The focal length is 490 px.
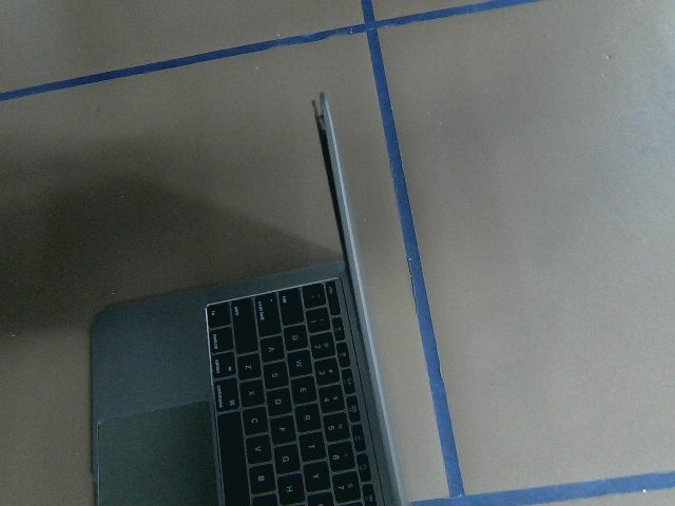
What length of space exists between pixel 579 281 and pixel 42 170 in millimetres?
464

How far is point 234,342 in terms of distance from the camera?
14.57 inches

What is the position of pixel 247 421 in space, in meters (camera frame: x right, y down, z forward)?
(-0.064, 0.118, 0.349)

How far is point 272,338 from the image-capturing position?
36.6 cm

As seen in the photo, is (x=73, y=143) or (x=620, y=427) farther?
(x=73, y=143)

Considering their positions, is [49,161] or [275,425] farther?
[49,161]

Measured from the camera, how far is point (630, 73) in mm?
409

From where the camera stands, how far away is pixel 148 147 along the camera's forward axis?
1.443 feet

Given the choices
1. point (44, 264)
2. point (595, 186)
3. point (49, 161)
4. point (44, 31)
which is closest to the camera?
point (595, 186)

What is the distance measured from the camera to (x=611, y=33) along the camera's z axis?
42.3 cm

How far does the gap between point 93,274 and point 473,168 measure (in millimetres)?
324

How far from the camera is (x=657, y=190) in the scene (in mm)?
374

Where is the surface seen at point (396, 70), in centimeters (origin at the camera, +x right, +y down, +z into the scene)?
(5.2, -16.5, 43.6)

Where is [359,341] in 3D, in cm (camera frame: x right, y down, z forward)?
(1.6, 6.3, 36.0)

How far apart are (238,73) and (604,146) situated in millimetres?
322

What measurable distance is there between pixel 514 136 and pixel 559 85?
6.2cm

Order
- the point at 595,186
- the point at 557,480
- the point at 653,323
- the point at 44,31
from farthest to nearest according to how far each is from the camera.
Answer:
the point at 44,31 → the point at 595,186 → the point at 653,323 → the point at 557,480

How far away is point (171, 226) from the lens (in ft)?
1.35

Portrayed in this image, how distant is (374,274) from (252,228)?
0.11m

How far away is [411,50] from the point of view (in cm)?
44.1

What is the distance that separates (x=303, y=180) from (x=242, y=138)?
0.233ft

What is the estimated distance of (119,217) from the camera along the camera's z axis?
1.380ft
